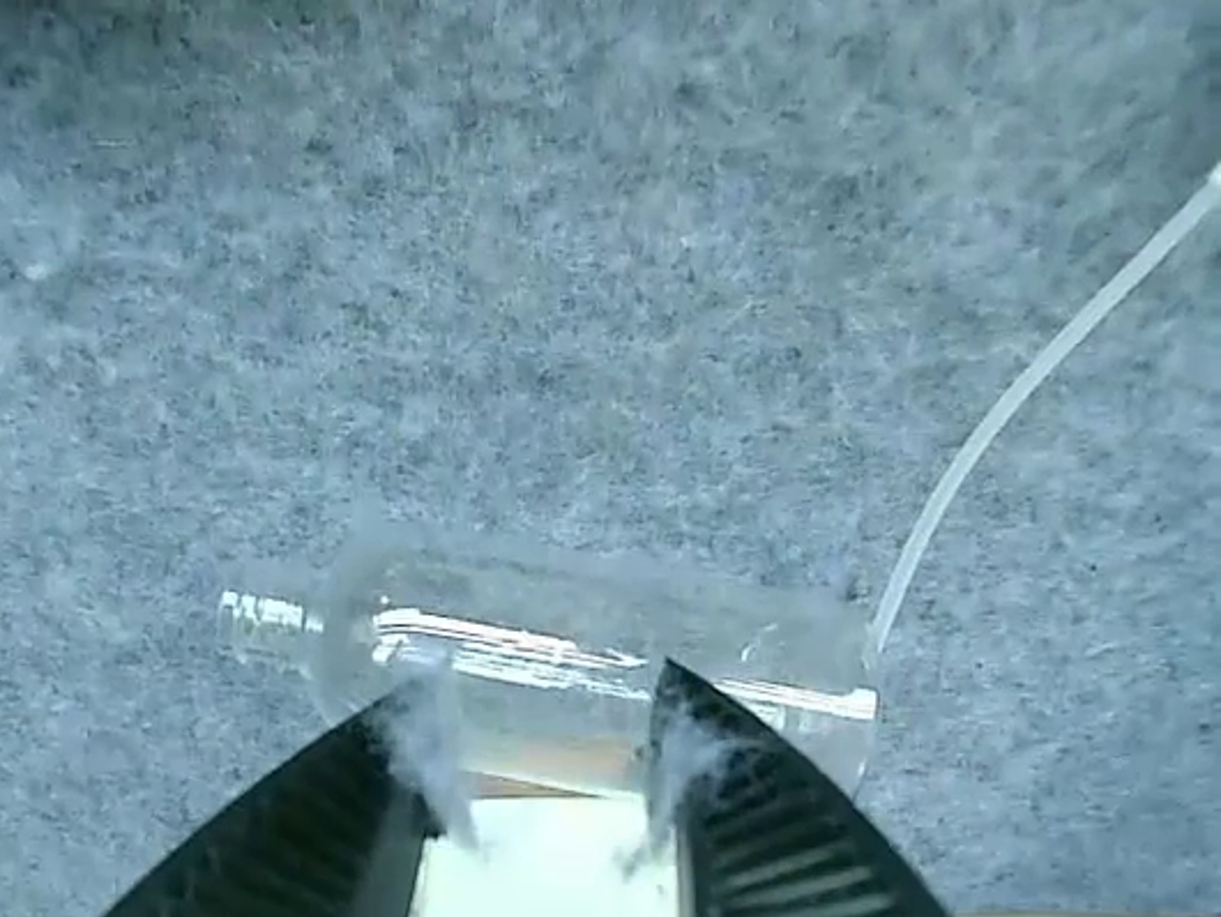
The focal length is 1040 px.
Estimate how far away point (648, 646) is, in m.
0.205
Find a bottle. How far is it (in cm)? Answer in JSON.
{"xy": [554, 643], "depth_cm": 20.6}
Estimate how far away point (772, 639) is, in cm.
20.3
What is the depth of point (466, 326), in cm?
17.7
